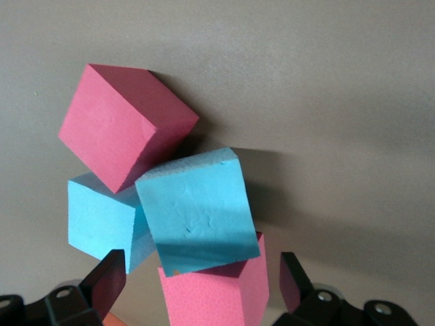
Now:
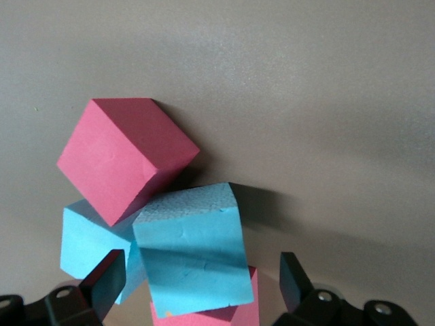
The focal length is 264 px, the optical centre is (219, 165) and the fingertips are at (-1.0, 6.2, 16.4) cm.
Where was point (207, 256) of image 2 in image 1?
[210, 211]
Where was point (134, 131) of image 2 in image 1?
[132, 94]
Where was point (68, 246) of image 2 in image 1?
[75, 219]
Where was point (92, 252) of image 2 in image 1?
[99, 223]
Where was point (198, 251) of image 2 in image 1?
[201, 206]
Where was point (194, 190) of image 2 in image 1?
[195, 156]
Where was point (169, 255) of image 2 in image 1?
[173, 212]
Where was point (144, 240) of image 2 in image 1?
[147, 198]
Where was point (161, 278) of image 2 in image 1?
[167, 235]
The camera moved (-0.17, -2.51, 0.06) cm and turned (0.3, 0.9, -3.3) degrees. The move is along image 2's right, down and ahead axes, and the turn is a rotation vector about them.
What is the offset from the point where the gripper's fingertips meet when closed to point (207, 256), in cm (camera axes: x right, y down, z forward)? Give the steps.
Match in image 1: (210, 211)
Lens distortion: small
Corrected for the turn = (210, 211) rotated by (-0.3, -0.9, 3.3) degrees = (203, 212)
Disparity in y = 212 − 256 = -44 px
Pixels from centre = 212 − 165 = 47 px
Depth = (focal length × move down − pixels from centre × move ahead) / disparity = (264 × (-2.51) − 47 × 0.06) / (-44) = (-662.64 − 2.82) / (-44) = -665.46 / (-44) = 15.1 cm
Right of the camera = (x − centre x) × depth / focal length = (207 − 219) × 15.1 / 264 = -0.7 cm
Down from the camera = (y − centre y) × depth / focal length = (256 − 165) × 15.1 / 264 = 5.2 cm
From the fingertips = (right, down, depth) − fingertips = (-0.7, 5.2, 15.1) − (-1.0, 6.2, 16.4) = (0.3, -1.0, -1.3) cm
Between the fingers? maybe
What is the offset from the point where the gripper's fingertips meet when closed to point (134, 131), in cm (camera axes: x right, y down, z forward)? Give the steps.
Match in image 1: (132, 94)
Lens distortion: small
Corrected for the turn = (132, 94) rotated by (-0.3, -0.9, 3.3) degrees = (132, 90)
Disparity in y = 90 − 131 = -41 px
Pixels from centre = 90 − 165 = -75 px
Depth = (focal length × move down − pixels from centre × move ahead) / disparity = (264 × (-2.51) − (-75) × 0.06) / (-41) = (-662.64 − (-4.5)) / (-41) = -658.14 / (-41) = 16.1 cm
Right of the camera = (x − centre x) × depth / focal length = (134 − 219) × 16.1 / 264 = -5.2 cm
Down from the camera = (y − centre y) × depth / focal length = (131 − 165) × 16.1 / 264 = -2.1 cm
From the fingertips = (right, down, depth) − fingertips = (-5.2, -2.1, 16.1) − (-1.0, 6.2, 16.4) = (-4.2, -8.3, -0.3) cm
Between the fingers? no
